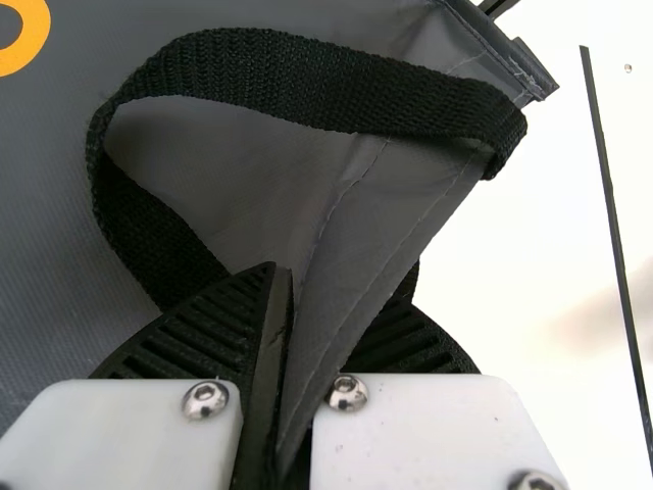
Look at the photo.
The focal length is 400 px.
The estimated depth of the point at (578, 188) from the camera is 0.475 metres.
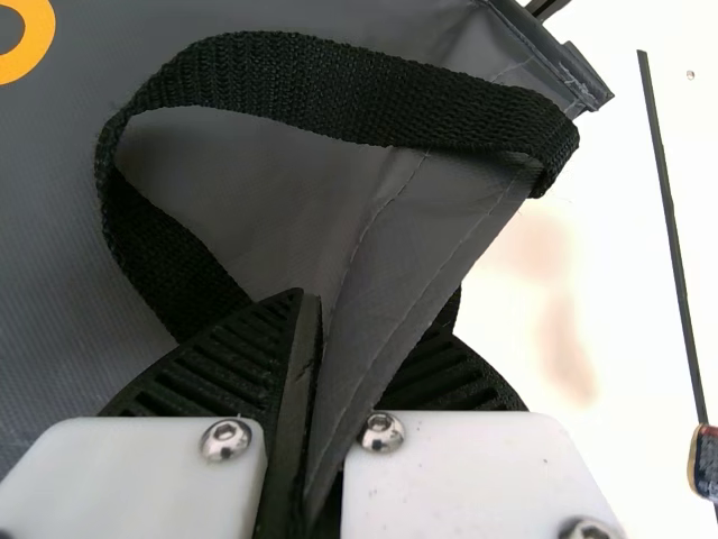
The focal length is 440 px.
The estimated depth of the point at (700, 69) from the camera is 0.551 metres.
